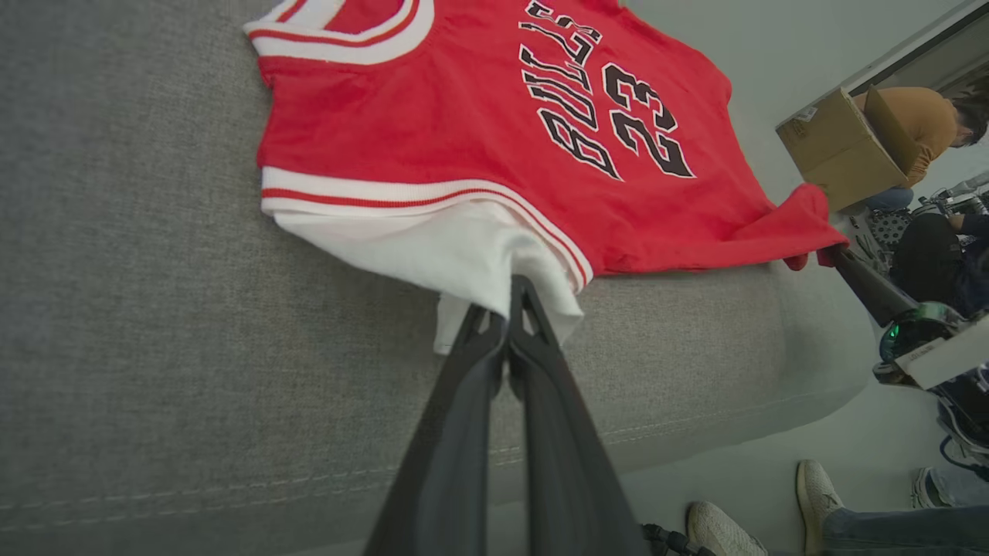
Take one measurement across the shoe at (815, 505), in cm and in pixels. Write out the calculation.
Actual span ≈ 7.5 cm
Endpoints: (800, 508), (842, 502)
Apparent span = √((842 - 800)² + (508 - 502)²) = 42 px
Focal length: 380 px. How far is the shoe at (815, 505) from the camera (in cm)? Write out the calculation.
Distance from the camera = focal length · actual span / apparent span = 380 · 7.5 / 42 = 67.9 cm
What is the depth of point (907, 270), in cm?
138.5
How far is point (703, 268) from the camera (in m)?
0.24
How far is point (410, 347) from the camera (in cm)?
14.4
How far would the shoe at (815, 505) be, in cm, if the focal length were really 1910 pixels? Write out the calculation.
Distance from the camera = focal length · actual span / apparent span = 1910 · 7.5 / 42 = 341.1 cm
